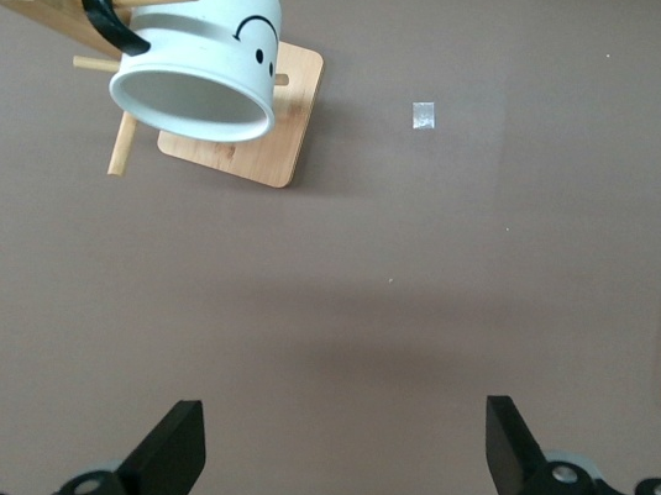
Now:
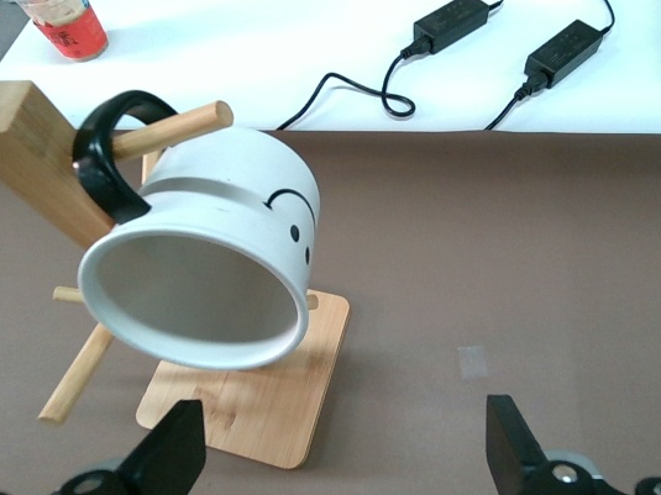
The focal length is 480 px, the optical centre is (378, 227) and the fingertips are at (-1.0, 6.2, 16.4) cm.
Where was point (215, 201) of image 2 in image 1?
[196, 40]
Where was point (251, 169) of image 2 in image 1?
[220, 2]
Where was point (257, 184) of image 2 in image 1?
[226, 17]
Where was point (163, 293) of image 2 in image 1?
[170, 95]
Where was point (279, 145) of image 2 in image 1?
out of view
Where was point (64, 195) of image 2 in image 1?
[81, 28]
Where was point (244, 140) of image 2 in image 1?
out of view
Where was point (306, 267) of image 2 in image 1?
[270, 79]
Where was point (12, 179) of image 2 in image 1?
[42, 21]
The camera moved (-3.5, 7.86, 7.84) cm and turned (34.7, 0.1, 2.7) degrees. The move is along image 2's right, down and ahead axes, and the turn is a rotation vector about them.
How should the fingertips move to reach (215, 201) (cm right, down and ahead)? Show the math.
Match in image 1: (196, 40)
Lens distortion: small
Corrected for the turn = (196, 40) rotated by (-34.7, -0.1, -2.7) degrees = (200, 350)
Disparity in y = 350 − 201 = 149 px
Pixels from centre = 350 − 227 = 123 px
Depth = (focal length × move down − pixels from centre × move ahead) ÷ disparity = (480 × 7.86 − 123 × 7.84) ÷ 149 = (3772.8 − 964.32) ÷ 149 = 2808.48 ÷ 149 = 18.8 cm
Right of the camera = (x − centre x) × depth ÷ focal length = (215 − 378) × 18.8 ÷ 480 = -6.4 cm
Down from the camera = (y − centre y) × depth ÷ focal length = (201 − 227) × 18.8 ÷ 480 = -1.0 cm
From the fingertips = (right, down, depth) − fingertips = (-6.4, -1.0, 18.8) − (-1.0, 6.2, 16.4) = (-5.4, -7.2, 2.4) cm
Between the fingers? no
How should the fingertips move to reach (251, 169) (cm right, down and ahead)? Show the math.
Match in image 1: (220, 2)
Lens distortion: small
Corrected for the turn = (220, 2) rotated by (-34.7, -0.1, -2.7) degrees = (228, 315)
Disparity in y = 315 − 169 = 146 px
Pixels from centre = 315 − 227 = 88 px
Depth = (focal length × move down − pixels from centre × move ahead) ÷ disparity = (480 × 7.86 − 88 × 7.84) ÷ 146 = (3772.8 − 689.92) ÷ 146 = 3082.88 ÷ 146 = 21.1 cm
Right of the camera = (x − centre x) × depth ÷ focal length = (251 − 378) × 21.1 ÷ 480 = -5.6 cm
Down from the camera = (y − centre y) × depth ÷ focal length = (169 − 227) × 21.1 ÷ 480 = -2.5 cm
From the fingertips = (right, down, depth) − fingertips = (-5.6, -2.5, 21.1) − (-1.0, 6.2, 16.4) = (-4.6, -8.7, 4.7) cm
Between the fingers? no
